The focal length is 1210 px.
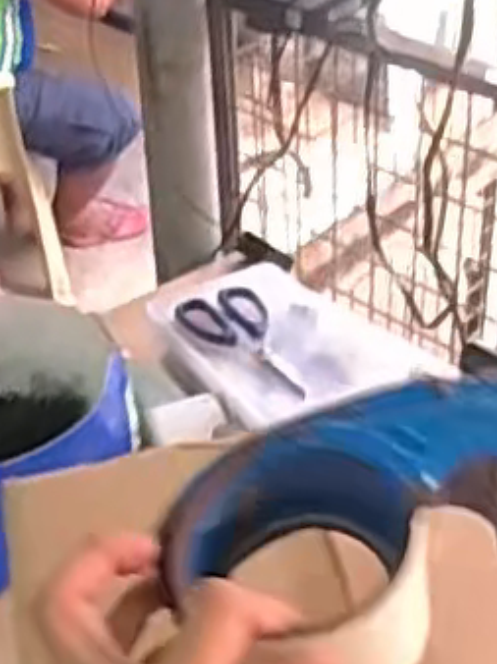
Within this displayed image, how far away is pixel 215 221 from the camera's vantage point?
4.697ft

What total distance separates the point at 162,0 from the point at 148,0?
2.5 cm

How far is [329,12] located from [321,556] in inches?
29.53

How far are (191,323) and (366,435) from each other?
77.4 centimetres

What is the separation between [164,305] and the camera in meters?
1.214

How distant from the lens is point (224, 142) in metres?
1.406

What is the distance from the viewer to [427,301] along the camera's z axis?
1210 mm

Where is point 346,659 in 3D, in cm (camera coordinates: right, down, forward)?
(3.1, 10.3, 37.9)

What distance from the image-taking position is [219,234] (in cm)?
143.8

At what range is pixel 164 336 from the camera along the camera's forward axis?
1.208 meters

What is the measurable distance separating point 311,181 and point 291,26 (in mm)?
431

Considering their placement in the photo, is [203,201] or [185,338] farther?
[203,201]

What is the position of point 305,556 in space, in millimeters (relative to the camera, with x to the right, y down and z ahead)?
(25, 99, 533)

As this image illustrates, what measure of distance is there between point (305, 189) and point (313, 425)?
115.3 centimetres

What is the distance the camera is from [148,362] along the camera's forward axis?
124.7cm

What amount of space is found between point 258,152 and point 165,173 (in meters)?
0.169

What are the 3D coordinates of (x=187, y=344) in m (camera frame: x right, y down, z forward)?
(-0.059, 0.012, 1.169)

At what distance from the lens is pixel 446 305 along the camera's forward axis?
1.194m

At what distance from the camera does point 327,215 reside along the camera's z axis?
1.591m
